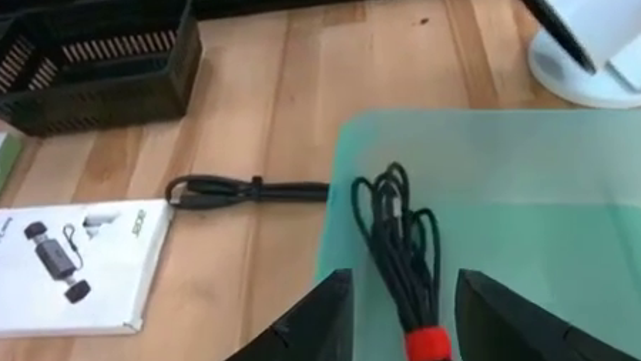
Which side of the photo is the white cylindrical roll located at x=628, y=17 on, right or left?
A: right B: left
A
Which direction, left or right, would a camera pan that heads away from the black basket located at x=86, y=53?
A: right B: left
A
